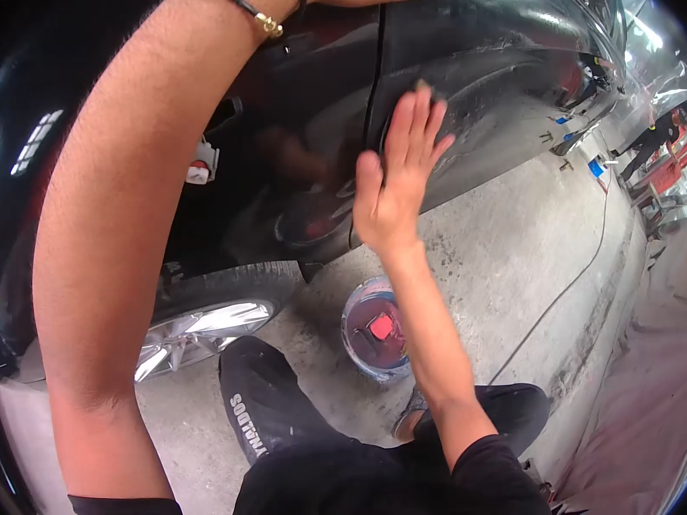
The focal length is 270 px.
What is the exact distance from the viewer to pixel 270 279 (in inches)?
16.72

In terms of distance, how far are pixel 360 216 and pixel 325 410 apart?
700 mm

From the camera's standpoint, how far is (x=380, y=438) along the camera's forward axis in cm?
70.3

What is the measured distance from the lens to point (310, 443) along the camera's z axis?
0.416 meters

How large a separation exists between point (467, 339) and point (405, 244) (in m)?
0.787

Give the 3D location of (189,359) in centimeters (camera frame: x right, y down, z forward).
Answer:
(-45.2, 29.4, 63.6)

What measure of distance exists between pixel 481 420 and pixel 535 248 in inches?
48.34

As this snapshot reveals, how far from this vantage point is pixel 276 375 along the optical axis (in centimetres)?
52.9

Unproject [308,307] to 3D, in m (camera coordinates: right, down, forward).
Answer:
(-0.117, 0.165, 0.862)

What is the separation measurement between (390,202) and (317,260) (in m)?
0.305

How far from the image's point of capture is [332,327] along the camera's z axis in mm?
856

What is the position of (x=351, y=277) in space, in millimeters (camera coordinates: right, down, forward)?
(26, 69, 922)

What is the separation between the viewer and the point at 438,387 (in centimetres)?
30.1

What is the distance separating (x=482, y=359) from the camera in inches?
34.44

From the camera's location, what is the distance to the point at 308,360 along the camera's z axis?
799 mm

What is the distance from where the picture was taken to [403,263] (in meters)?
0.306

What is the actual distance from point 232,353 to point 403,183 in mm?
510

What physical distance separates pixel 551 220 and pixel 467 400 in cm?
149.4
